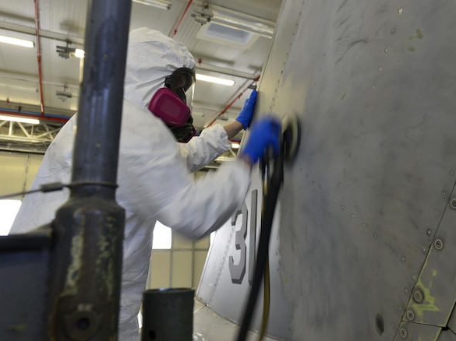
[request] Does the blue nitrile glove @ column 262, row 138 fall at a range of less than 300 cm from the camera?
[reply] Yes.
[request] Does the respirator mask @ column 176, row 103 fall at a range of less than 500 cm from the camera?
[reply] Yes.
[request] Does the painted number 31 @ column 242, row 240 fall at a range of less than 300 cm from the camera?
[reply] Yes.
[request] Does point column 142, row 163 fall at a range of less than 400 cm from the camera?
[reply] Yes.
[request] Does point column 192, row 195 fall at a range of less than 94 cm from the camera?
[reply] No.
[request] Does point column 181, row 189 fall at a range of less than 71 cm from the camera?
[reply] No.
